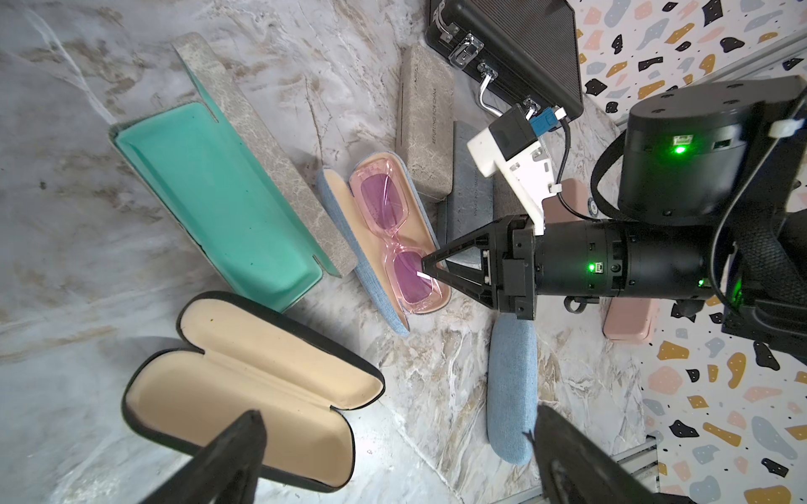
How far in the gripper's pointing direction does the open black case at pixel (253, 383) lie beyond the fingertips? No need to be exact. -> ~10 centimeters.
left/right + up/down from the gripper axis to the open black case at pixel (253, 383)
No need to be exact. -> 11 centimeters to the left / 9 centimeters down.
